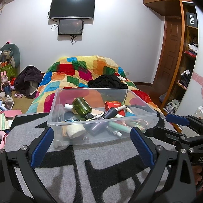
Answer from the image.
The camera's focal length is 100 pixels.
estimated depth of the green bottle at <82, 108>: 263 mm
the dark tube at <110, 113> camera distance: 250 mm
depth reading for the multicoloured quilt at <79, 73>: 780 mm
less depth (the red box at <113, 104> vs pixel <60, 44>): the red box at <113, 104>
the white tape roll at <75, 131> z-depth: 168 mm
the white tape roll at <75, 131> to the green bottle at <82, 108> straight line: 102 mm
pixel <122, 80> depth estimate: 883 mm
point-to-point distance the red box at <113, 104>–pixel <18, 144>: 308 mm
